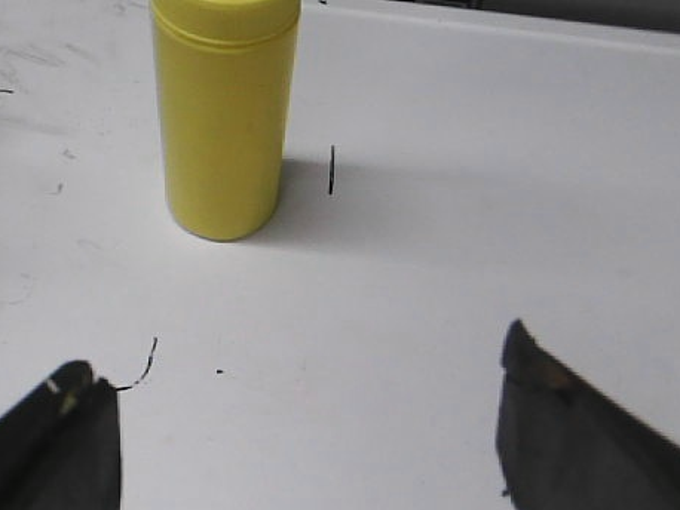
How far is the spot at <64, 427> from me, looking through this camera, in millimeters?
93 mm

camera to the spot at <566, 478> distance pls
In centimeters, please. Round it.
9 cm

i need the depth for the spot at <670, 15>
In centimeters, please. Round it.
54 cm

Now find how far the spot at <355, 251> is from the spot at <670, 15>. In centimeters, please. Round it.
32 cm

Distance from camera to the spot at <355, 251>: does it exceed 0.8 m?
no

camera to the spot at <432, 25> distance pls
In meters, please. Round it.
0.52 m

